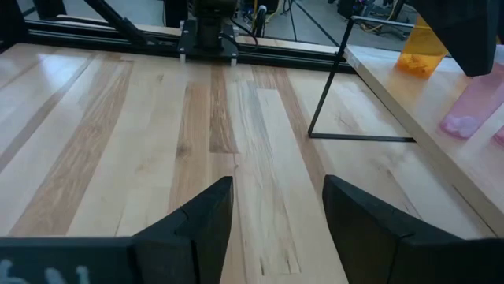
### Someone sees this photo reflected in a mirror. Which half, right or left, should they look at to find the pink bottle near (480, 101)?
Left.

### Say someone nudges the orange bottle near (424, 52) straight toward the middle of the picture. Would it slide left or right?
Left.

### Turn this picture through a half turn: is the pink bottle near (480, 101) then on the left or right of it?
Left.

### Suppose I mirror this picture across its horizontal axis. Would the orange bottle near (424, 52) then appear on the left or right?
Right.

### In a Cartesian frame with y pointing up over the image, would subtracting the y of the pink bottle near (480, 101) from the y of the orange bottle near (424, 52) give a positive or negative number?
Positive.

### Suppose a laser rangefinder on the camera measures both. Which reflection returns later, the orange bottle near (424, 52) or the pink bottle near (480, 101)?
The orange bottle.

